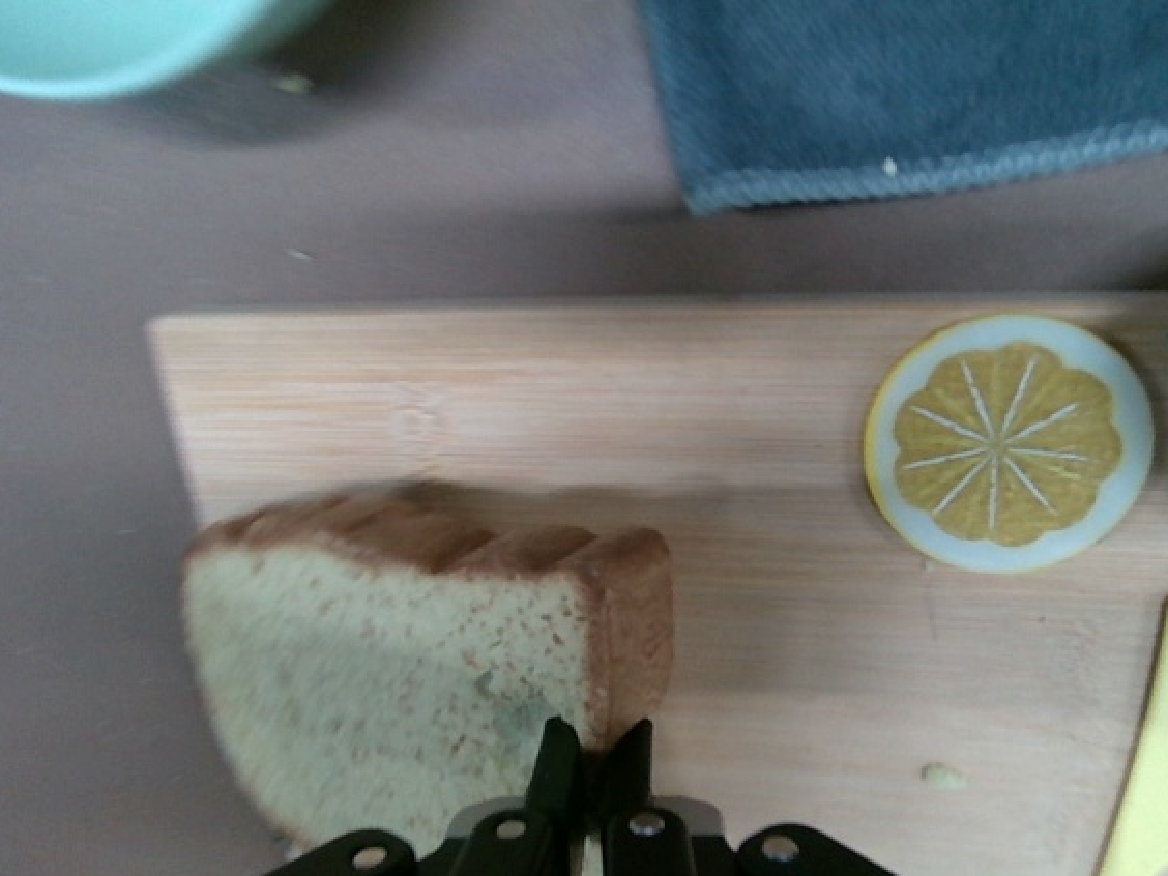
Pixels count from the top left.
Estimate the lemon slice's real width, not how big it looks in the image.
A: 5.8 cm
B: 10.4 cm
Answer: A
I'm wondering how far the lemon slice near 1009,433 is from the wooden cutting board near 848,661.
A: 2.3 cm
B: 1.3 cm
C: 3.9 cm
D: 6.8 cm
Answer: D
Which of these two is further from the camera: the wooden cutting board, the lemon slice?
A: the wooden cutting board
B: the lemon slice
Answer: A
